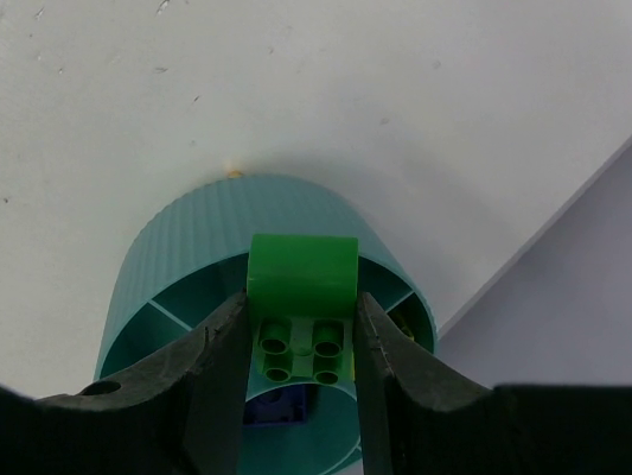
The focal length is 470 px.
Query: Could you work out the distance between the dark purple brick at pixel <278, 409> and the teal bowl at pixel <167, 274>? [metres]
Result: The distance is about 0.089 meters.
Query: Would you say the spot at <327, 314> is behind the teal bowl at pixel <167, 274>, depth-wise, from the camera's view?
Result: no
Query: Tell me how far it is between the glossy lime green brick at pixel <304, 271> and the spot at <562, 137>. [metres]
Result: The distance is about 0.230 meters.
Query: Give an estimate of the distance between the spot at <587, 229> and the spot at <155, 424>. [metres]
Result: It's about 0.348 meters.
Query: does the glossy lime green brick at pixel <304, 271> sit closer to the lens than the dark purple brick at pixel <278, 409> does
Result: yes
